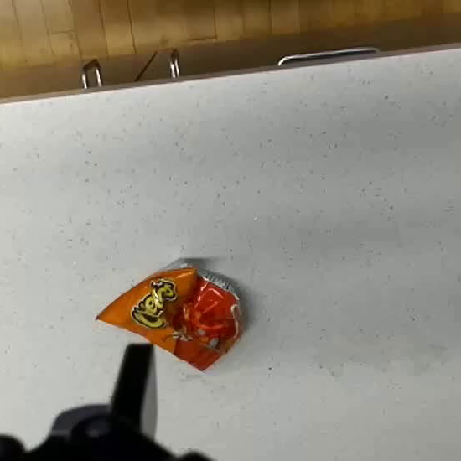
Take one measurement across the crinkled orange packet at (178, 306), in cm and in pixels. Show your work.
Real span ≈ 10.6 cm
Edge pixels: (135, 286), (238, 336)
Apparent span = √((238 − 135)² + (336 − 286)²) = 114 px
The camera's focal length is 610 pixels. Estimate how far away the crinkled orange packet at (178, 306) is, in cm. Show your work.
Distance = focal length × real span / apparent span = 610 × 10.6 / 114 = 56.7 cm
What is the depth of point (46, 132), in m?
0.522
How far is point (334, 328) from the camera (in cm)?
61.1
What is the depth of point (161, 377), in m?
0.635
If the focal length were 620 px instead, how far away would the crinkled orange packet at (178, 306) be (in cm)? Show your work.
Distance = focal length × real span / apparent span = 620 × 10.6 / 114 = 57.6 cm
